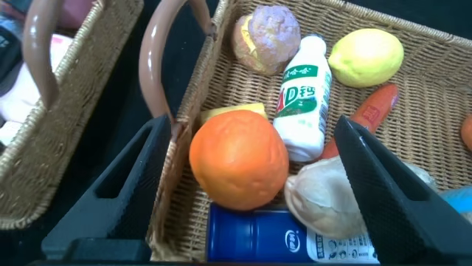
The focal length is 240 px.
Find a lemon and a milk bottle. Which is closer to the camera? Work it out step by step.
Lemon: at (366, 57), depth ~ 25.6 cm
Milk bottle: at (304, 96), depth ~ 23.0 cm
Depths: 23.0 < 25.6
Closer to the camera: milk bottle
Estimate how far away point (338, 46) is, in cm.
27.5
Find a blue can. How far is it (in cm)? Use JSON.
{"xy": [257, 236], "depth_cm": 17.2}
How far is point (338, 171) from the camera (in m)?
0.164
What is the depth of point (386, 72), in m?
0.263
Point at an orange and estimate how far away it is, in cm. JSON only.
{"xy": [237, 159], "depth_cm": 15.7}
